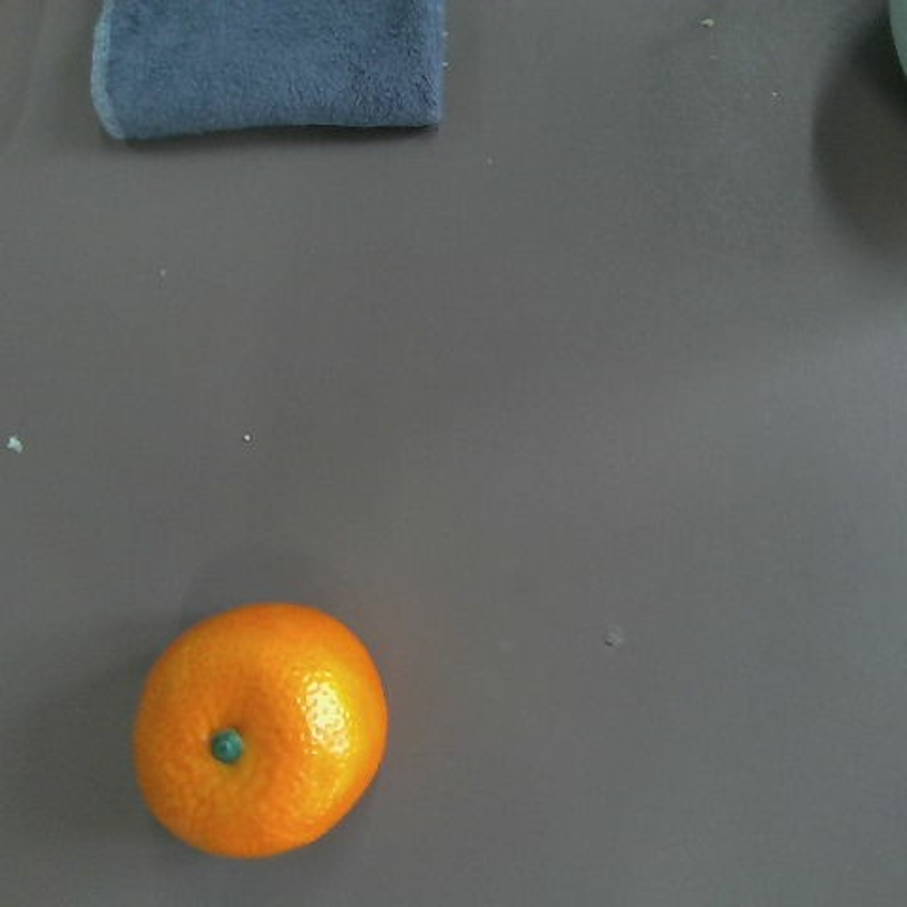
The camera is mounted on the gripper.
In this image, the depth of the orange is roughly 238 mm.
